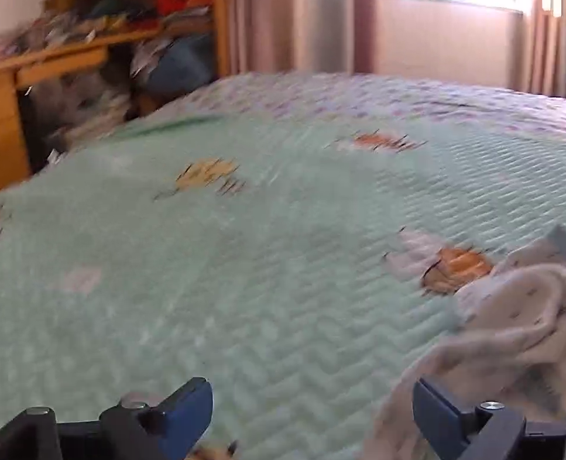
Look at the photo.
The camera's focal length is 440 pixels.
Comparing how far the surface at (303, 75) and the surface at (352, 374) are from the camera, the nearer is the surface at (352, 374).
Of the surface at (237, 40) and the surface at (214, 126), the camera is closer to the surface at (214, 126).
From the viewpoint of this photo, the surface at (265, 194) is 51.5 cm away.
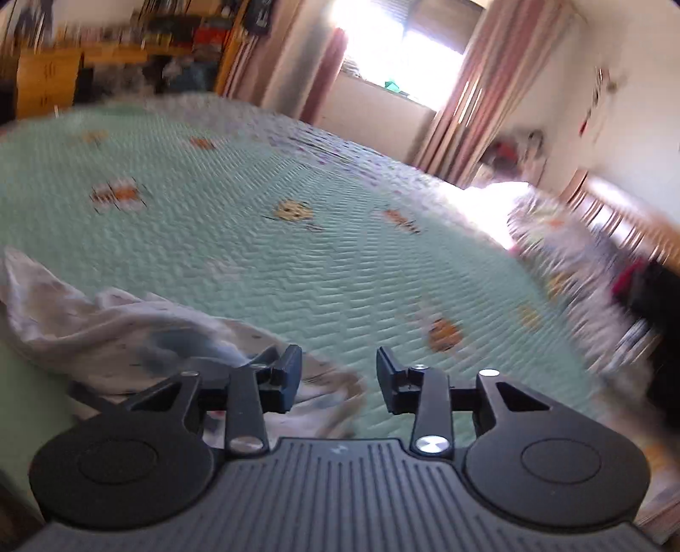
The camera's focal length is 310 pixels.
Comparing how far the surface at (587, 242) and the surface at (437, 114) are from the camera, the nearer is the surface at (587, 242).
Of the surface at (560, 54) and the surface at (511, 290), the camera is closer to the surface at (511, 290).
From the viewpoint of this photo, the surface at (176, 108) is 126.2 cm away.
